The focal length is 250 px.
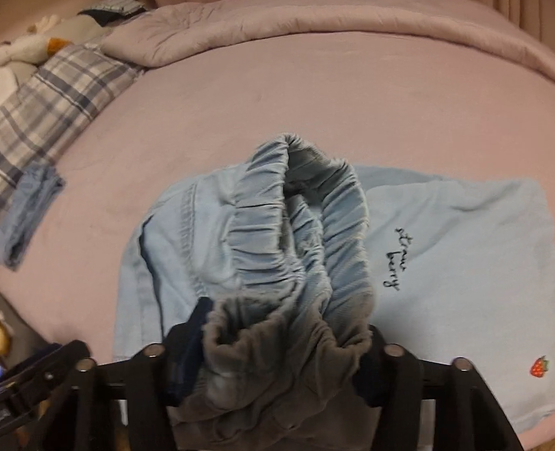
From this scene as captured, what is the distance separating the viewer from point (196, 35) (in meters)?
0.553

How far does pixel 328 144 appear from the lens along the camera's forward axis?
21.2 centimetres

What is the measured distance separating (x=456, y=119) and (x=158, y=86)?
1.942 feet

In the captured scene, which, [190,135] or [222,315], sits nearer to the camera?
[222,315]

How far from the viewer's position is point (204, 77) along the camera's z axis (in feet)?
1.368

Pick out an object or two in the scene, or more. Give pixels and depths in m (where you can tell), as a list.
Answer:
- small red strawberry (538, 366)
- rolled pink quilt (336, 20)
- pink bed (316, 102): 0.261 m

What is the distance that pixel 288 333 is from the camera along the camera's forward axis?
90mm

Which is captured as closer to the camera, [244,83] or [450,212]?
[450,212]

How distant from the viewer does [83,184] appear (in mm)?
302

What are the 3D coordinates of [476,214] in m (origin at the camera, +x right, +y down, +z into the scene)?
(0.145, -0.010, 0.140)

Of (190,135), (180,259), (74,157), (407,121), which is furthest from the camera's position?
(74,157)

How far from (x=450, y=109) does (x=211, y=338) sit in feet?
1.030

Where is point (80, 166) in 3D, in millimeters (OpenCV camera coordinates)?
(-366, -116, 353)

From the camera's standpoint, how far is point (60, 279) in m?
0.200

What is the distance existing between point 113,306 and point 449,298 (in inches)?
9.49

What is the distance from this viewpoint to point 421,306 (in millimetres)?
119

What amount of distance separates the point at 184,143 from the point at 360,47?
0.373 metres

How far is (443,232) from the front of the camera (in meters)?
0.140
